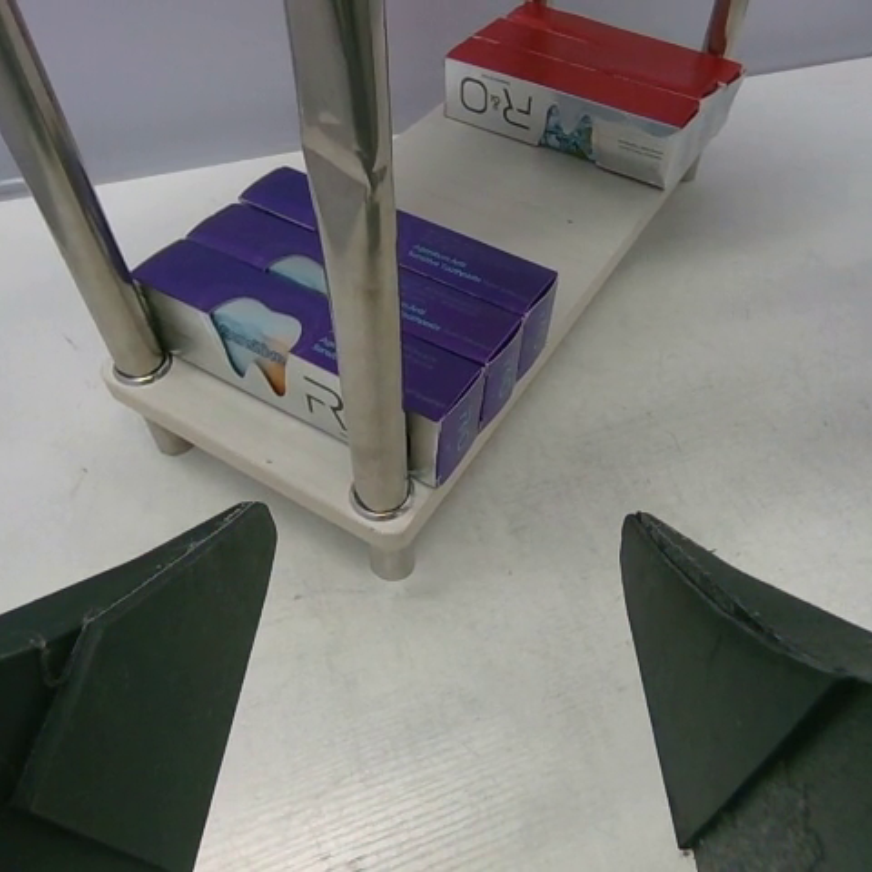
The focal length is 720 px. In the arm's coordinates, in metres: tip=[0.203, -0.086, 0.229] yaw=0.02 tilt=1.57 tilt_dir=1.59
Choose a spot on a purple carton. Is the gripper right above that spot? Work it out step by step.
Purple carton: pixel (247, 326)
Going straight down, the gripper lands at: (440, 789)
Offset right in the image ≈ -0.099 m
Offset up in the image ≈ 0.173 m
Image right, in the arm's axes = (cos(yaw), sin(yaw)) = (cos(0.02), sin(0.02)) = (1.000, 0.020)
Image up, in the arm's axes = (-sin(yaw), cos(yaw)) = (-0.020, 1.000)
Move = offset right × image right + offset up × image up = -0.099 × (1.000, 0.020) + 0.173 × (-0.020, 1.000) = (-0.102, 0.171) m
Target = tip + move = (0.203, -0.086) + (-0.102, 0.171) = (0.101, 0.085) m
Distance to move = √((-0.102)² + 0.171²) = 0.199 m
Lined up (within 0.02 m)? 0.199 ≥ 0.02, so no
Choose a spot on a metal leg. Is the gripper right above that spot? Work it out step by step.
Metal leg: pixel (389, 564)
Going straight down, the gripper lands at: (440, 789)
Offset right in the image ≈ -0.030 m
Offset up in the image ≈ 0.101 m
Image right, in the arm's axes = (cos(yaw), sin(yaw)) = (cos(0.02), sin(0.02)) = (1.000, 0.020)
Image up, in the arm's axes = (-sin(yaw), cos(yaw)) = (-0.020, 1.000)
Move = offset right × image right + offset up × image up = -0.030 × (1.000, 0.020) + 0.101 × (-0.020, 1.000) = (-0.032, 0.100) m
Target = tip + move = (0.203, -0.086) + (-0.032, 0.100) = (0.171, 0.014) m
Distance to move = √((-0.032)² + 0.100²) = 0.105 m
Lined up (within 0.02 m)? 0.105 ≥ 0.02, so no
